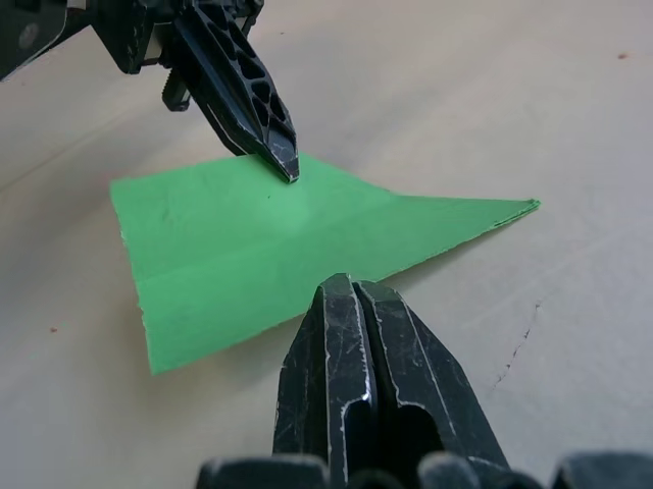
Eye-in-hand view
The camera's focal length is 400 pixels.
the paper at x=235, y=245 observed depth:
0.149 metres
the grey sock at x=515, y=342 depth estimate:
Grey sock not found
